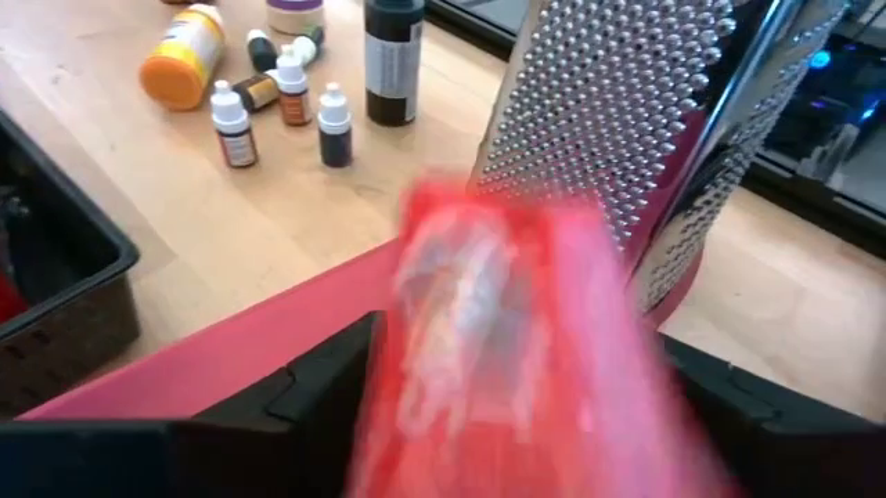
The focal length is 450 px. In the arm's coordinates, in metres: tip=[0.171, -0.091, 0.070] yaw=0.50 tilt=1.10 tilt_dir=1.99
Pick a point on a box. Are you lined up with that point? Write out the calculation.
Box: pixel (417, 347)
Spot straight below the gripper: (488, 327)
Error right in the picture ≈ -0.019 m
Error up in the picture ≈ -0.020 m
Picture right, in the arm's axes = (cos(yaw), sin(yaw)) = (cos(0.50), sin(0.50)) = (0.878, 0.479)
Picture up, in the arm's axes = (-sin(yaw), cos(yaw)) = (-0.479, 0.878)
Move = error right * picture right + error up * picture up = -0.019 * (0.878, 0.479) + (-0.020) * (-0.479, 0.878) = (-0.007, -0.027) m
New position = tip + move = (0.171, -0.091) + (-0.007, -0.027) = (0.164, -0.118) m
Distance to move = sqrt((-0.007)^2 + (-0.027)^2) = 0.028 m
Lined up (within 0.02 m)? 0.028 >= 0.02, so no
